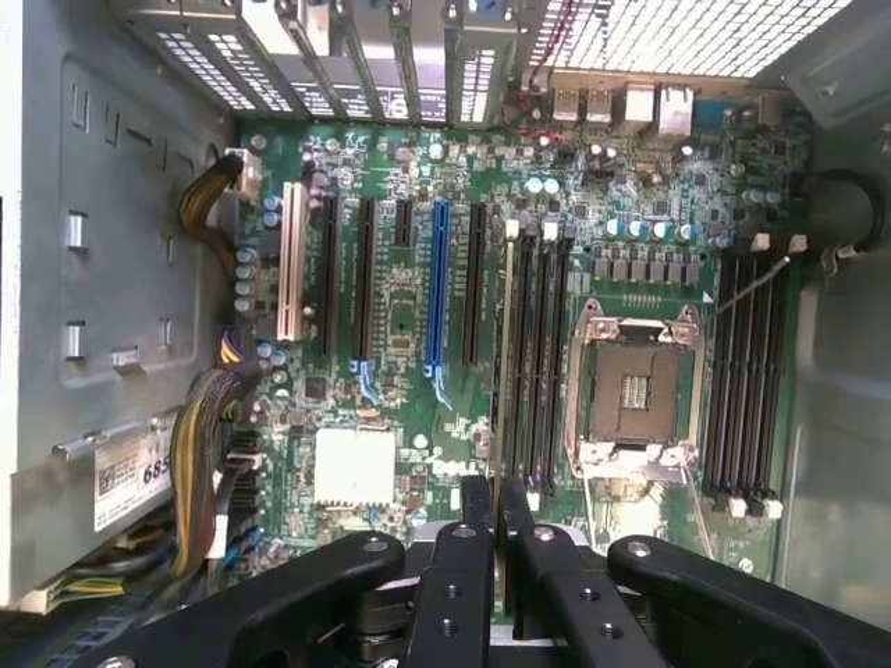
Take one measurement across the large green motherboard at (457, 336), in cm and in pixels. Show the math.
True span ≈ 26.2 cm
Opposite edges: (245, 334), (714, 339)
Span in the image = √((714 − 245)² + (339 − 334)²) = 469 px
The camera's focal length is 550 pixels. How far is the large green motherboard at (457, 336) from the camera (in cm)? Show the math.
Distance = focal length × true span / span in the image = 550 × 26.2 / 469 = 30.7 cm
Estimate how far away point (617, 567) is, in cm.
10.0
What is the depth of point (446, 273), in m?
0.30
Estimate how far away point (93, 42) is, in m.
0.19
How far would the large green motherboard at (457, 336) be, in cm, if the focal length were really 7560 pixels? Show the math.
Distance = focal length × true span / span in the image = 7560 × 26.2 / 469 = 422.3 cm
